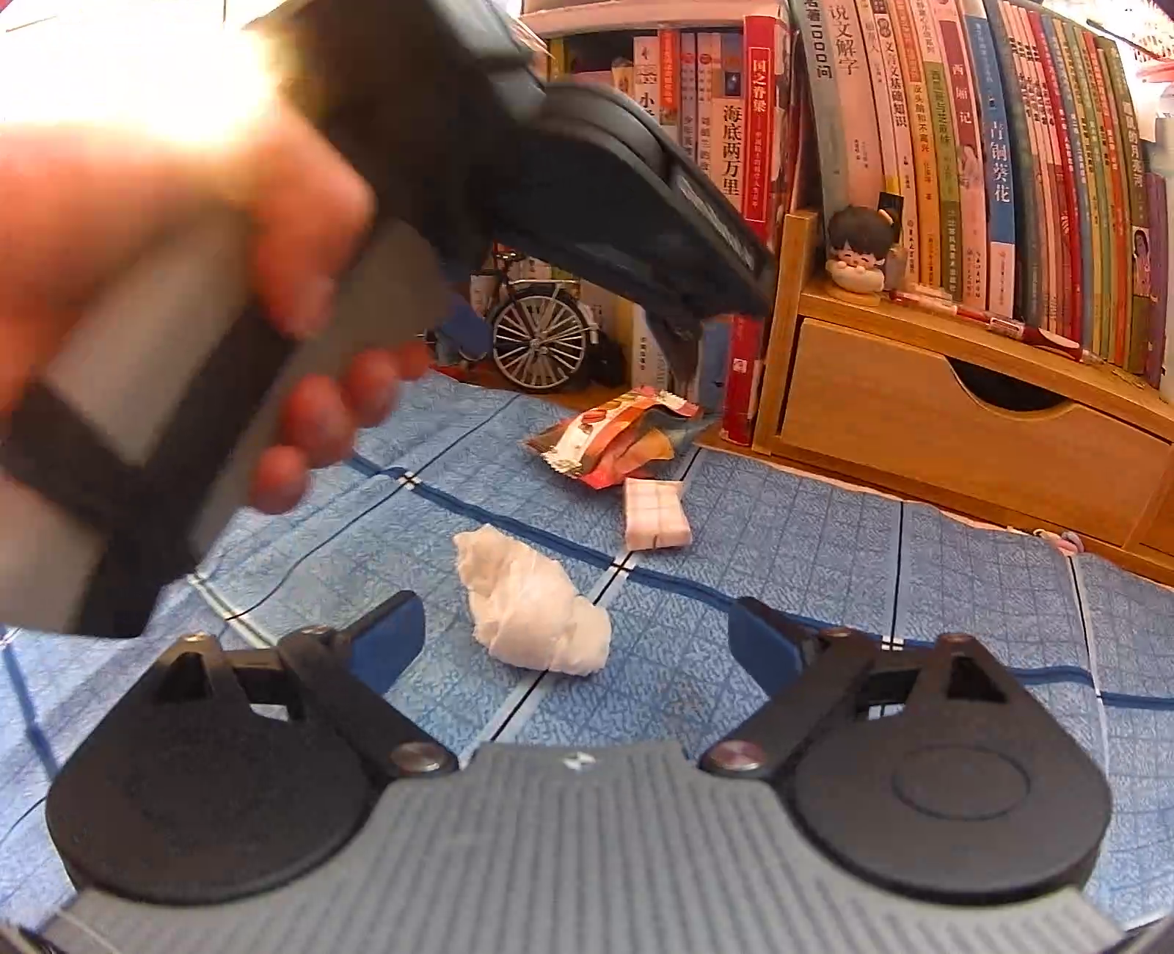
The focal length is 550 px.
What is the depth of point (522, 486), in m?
0.256
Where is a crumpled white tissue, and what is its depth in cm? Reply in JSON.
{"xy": [531, 601], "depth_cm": 16.6}
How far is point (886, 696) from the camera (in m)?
0.072
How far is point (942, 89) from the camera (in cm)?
20.1
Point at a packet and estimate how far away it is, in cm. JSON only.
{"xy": [656, 514], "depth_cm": 22.5}
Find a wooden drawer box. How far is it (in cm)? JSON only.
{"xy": [954, 425], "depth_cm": 23.1}
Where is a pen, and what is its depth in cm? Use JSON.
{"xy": [990, 318], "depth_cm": 22.8}
